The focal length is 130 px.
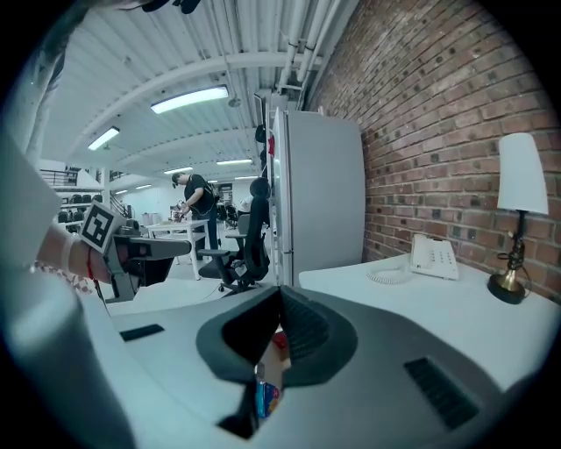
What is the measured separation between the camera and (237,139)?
3060 millimetres

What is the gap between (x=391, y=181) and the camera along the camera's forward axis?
0.583m

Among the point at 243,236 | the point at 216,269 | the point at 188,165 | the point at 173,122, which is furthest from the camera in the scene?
the point at 188,165

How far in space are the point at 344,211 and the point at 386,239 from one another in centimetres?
30.7

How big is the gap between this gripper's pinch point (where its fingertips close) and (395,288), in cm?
34.4

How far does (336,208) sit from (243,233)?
1.689m

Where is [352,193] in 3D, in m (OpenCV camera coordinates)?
(0.437, -0.177, 0.724)

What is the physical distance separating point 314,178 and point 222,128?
315.5 centimetres

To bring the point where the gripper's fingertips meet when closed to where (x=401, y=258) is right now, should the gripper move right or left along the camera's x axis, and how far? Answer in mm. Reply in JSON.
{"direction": "right", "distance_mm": 461}

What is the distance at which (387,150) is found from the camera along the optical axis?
564 mm

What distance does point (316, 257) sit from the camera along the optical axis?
75.0cm

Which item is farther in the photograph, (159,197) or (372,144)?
(159,197)

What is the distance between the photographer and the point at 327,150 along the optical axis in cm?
67.5

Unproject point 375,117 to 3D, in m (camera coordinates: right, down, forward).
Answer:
(0.593, -0.656, 0.578)

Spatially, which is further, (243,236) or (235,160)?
(235,160)

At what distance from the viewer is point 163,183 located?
3.889 meters

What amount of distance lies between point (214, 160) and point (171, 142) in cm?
140.3

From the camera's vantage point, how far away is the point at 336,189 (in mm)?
710

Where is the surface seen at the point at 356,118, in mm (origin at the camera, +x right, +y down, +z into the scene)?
(571, -779, 754)

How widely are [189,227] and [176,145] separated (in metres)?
2.832

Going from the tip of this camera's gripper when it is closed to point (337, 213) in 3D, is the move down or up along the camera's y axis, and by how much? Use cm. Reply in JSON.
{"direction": "up", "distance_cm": 10.7}

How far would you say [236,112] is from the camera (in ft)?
6.908

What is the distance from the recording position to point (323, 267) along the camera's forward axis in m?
0.765

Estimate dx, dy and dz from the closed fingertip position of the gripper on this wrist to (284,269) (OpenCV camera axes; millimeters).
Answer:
(33, 218, 633)

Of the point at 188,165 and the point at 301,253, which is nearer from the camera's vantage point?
the point at 301,253

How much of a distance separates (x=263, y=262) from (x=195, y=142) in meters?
3.513

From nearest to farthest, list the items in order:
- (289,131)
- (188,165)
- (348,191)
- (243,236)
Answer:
(289,131) < (348,191) < (243,236) < (188,165)
